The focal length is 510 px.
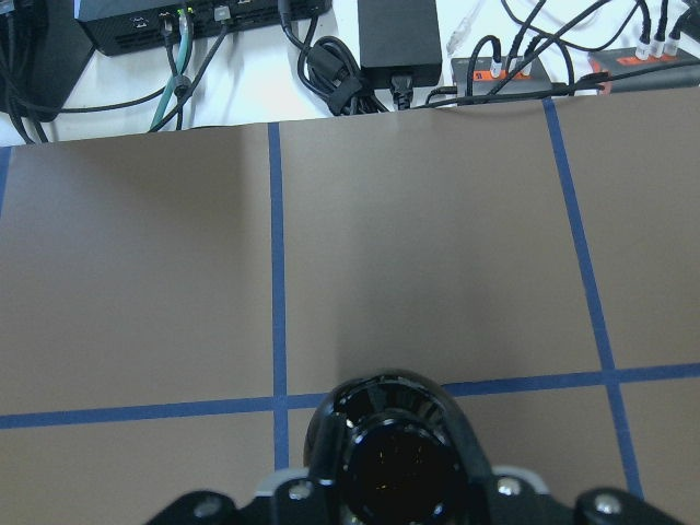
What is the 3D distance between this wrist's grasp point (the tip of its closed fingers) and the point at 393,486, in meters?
0.025

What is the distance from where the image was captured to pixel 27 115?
1.735 ft

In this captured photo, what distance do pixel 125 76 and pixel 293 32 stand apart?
19.2 centimetres

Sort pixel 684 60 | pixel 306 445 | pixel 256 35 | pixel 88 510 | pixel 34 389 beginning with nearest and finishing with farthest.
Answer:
pixel 306 445, pixel 88 510, pixel 34 389, pixel 684 60, pixel 256 35

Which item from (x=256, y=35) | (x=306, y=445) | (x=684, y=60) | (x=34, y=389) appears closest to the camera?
(x=306, y=445)

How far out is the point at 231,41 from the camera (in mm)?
565

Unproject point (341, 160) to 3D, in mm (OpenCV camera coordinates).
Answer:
(-11, -86, 431)

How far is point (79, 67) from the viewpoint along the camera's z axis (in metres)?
0.560

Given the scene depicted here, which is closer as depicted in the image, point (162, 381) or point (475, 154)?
point (162, 381)

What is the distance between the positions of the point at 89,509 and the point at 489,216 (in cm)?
36.6

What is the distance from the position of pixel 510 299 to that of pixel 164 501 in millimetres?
289

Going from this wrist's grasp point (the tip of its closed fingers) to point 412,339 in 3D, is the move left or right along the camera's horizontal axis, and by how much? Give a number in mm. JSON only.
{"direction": "right", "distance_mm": 32}

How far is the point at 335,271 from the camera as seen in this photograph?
15.74 inches

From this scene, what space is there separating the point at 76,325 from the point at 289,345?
0.169 meters

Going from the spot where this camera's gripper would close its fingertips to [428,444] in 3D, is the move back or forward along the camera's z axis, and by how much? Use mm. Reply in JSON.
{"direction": "back", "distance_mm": 21}

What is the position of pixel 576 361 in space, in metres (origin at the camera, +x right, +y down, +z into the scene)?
(0.163, 0.073, 0.371)

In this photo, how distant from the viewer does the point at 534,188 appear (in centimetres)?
41.6

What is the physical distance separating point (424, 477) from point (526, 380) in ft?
0.840

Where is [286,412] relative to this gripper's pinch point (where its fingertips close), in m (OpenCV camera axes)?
(-0.062, 0.051, 0.206)

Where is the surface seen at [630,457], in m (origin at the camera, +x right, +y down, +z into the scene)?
(0.191, 0.136, 0.348)

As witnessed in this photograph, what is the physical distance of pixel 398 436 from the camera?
14.0cm

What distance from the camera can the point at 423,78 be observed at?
1.711ft

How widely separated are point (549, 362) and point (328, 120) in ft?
0.878

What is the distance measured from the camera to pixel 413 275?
39.7 cm

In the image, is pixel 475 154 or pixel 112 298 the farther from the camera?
pixel 475 154

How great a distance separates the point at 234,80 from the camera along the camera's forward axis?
0.549 metres
